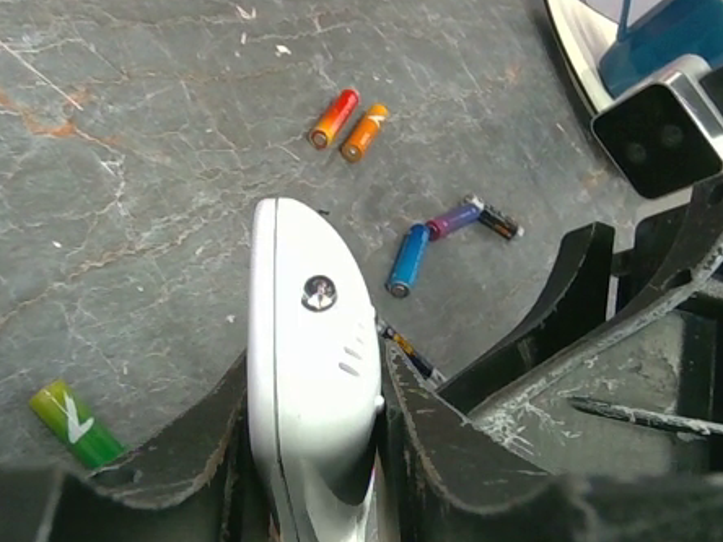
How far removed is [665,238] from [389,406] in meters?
0.155

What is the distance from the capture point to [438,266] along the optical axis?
321mm

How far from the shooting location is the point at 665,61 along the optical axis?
547mm

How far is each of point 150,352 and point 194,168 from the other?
0.080 m

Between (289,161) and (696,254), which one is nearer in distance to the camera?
(696,254)

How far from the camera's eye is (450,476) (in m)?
0.076

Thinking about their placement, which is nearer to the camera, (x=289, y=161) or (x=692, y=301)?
(x=692, y=301)

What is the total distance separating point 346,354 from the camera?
0.299 ft

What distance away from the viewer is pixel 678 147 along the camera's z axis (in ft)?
0.778

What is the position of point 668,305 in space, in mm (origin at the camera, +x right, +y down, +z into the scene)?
(82, 9, 174)

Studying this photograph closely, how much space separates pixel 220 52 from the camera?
0.286m

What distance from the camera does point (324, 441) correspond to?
91mm

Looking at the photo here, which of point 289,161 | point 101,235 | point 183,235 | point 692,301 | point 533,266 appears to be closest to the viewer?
point 692,301

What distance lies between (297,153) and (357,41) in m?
0.113

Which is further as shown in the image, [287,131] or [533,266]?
[533,266]

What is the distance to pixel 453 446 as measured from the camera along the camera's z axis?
0.286ft

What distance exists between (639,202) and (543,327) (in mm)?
367

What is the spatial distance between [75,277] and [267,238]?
0.411 ft

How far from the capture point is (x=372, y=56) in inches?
14.51

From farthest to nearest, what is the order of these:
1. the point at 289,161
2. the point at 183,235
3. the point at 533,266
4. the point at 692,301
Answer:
the point at 533,266 > the point at 289,161 > the point at 183,235 > the point at 692,301

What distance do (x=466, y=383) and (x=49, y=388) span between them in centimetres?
12.6

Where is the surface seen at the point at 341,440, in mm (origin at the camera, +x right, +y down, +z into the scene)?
(-3, 25, 93)

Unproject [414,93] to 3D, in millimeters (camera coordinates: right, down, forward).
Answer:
(31, -105, 382)
